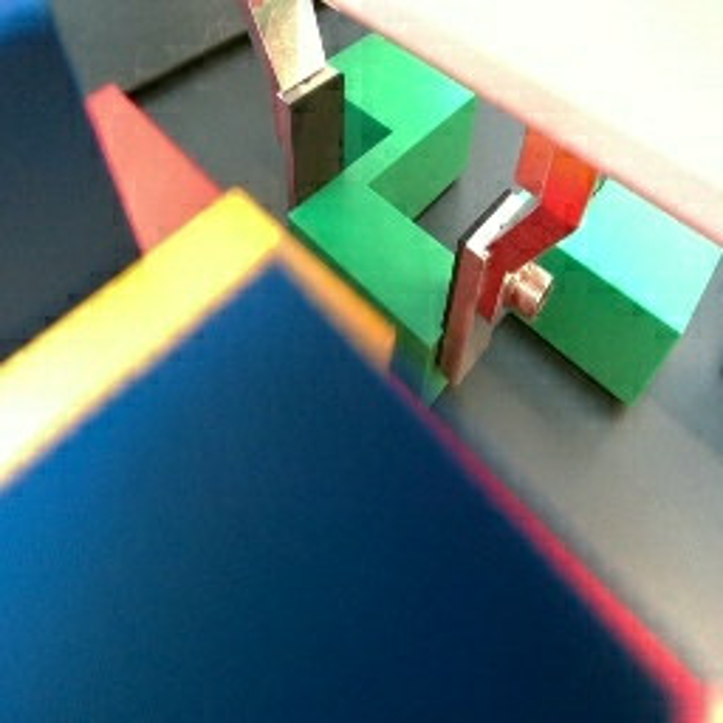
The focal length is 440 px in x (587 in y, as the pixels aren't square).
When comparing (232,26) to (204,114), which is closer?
(204,114)

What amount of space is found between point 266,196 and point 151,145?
0.259 ft

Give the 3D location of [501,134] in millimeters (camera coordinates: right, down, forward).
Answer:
(77, -90, 228)

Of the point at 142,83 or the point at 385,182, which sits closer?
the point at 385,182

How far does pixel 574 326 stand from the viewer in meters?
0.15

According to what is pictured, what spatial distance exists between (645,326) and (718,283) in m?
0.07

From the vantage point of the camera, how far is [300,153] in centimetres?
16.1

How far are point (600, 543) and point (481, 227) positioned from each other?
0.261ft

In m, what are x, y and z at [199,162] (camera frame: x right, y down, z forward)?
(-0.074, -0.073, 0.212)

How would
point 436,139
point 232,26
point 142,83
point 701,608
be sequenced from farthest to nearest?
point 232,26 > point 142,83 > point 436,139 > point 701,608

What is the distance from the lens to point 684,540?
132mm

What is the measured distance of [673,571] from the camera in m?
0.13

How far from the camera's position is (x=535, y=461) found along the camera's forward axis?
143 mm

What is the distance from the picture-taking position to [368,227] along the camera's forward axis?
0.17 meters

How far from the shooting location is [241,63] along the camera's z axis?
0.26 m

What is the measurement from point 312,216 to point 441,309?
0.06 meters

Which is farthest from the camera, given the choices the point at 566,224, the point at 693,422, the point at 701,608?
the point at 693,422

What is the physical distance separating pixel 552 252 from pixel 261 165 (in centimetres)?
13.4

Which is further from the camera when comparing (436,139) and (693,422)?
(436,139)

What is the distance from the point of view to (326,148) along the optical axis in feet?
0.55

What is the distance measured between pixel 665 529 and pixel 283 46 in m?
0.17

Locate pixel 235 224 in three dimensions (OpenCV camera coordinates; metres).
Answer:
(-0.018, -0.016, 0.069)

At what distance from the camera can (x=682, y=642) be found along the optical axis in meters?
0.12
